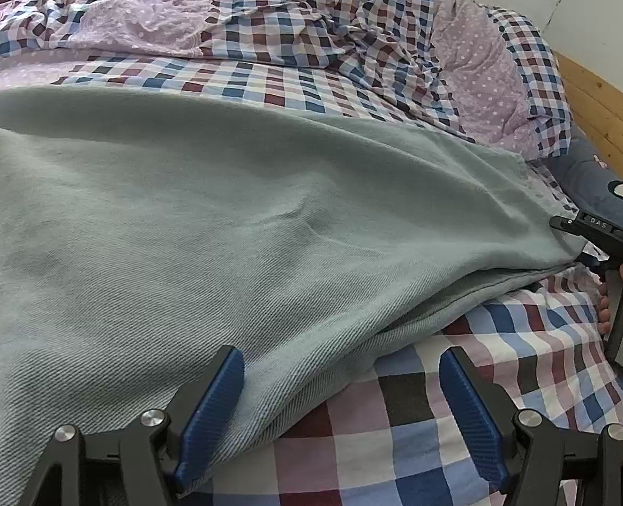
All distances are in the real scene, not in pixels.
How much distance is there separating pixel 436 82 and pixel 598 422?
0.696m

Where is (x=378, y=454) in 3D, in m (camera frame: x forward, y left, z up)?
(0.117, -0.027, -0.084)

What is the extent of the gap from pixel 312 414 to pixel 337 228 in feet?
0.358

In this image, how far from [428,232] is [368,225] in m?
0.052

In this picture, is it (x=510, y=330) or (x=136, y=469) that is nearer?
(x=136, y=469)

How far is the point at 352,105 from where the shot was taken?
0.445m

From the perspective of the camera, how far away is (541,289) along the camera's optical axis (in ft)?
0.852

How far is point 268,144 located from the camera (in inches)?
8.20

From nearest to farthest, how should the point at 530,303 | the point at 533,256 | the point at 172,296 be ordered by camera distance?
the point at 172,296
the point at 530,303
the point at 533,256

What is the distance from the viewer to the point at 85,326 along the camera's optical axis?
0.333 ft

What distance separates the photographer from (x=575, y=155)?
0.696m

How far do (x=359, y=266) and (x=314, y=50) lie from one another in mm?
523

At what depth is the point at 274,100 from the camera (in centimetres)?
35.9

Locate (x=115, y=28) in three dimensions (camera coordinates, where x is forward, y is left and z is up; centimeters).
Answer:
(36.3, 31.9, 35.6)

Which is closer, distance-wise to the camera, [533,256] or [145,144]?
[145,144]

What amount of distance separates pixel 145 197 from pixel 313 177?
0.106m

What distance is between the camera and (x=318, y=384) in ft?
0.408

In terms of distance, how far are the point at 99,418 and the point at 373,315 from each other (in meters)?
0.120

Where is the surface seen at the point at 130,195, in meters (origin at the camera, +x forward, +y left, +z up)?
(0.159, 0.099, 0.032)

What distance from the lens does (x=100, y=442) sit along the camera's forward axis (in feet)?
0.209

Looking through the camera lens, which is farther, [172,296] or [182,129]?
[182,129]

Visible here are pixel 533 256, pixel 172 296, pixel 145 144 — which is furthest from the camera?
pixel 533 256

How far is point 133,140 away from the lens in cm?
18.0
